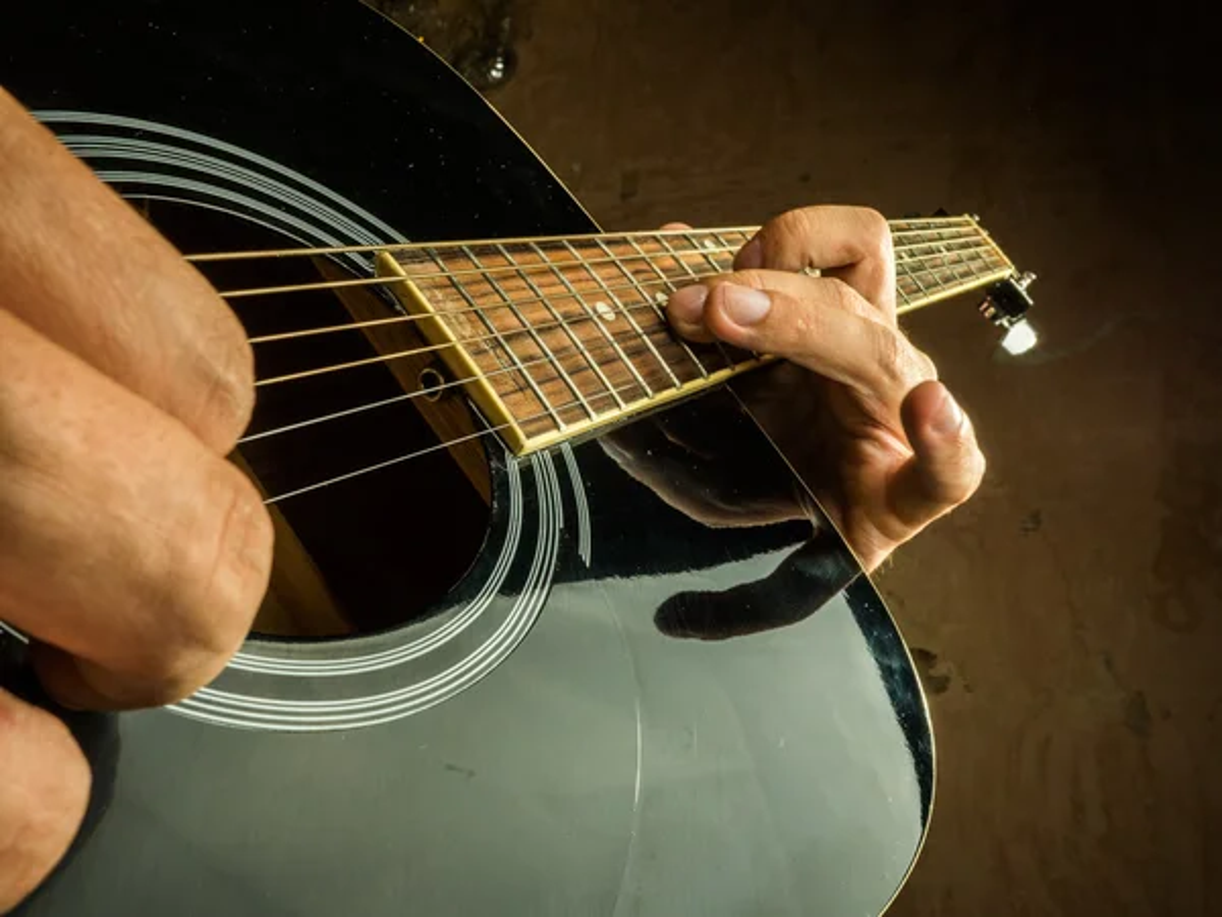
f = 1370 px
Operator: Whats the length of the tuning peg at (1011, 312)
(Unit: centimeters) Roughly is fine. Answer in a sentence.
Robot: The overall length of the tuning peg at (1011, 312) works out to 4 cm.
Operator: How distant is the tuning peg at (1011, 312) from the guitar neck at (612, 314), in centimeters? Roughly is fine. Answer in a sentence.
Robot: The tuning peg at (1011, 312) lies at a distance from the guitar neck at (612, 314) of about 34 cm.
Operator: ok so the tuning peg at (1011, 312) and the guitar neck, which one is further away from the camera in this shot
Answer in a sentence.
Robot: Ranking the tuning peg at (1011, 312) and the guitar neck by depth, the farther comes out as the tuning peg.
